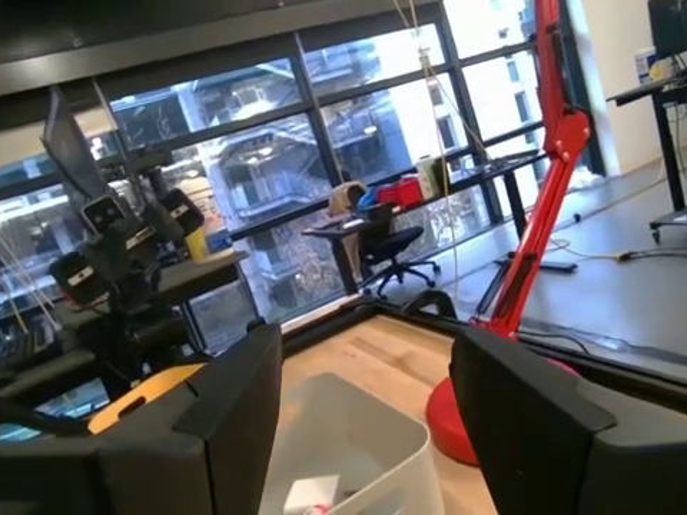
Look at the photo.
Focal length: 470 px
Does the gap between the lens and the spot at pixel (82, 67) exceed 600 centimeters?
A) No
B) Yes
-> A
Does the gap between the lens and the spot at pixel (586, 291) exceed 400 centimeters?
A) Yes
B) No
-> B
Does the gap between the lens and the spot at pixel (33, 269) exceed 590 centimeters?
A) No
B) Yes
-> A
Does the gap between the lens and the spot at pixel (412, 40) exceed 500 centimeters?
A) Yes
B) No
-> B
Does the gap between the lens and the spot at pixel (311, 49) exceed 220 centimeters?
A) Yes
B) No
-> A
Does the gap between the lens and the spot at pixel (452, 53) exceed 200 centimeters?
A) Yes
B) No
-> A
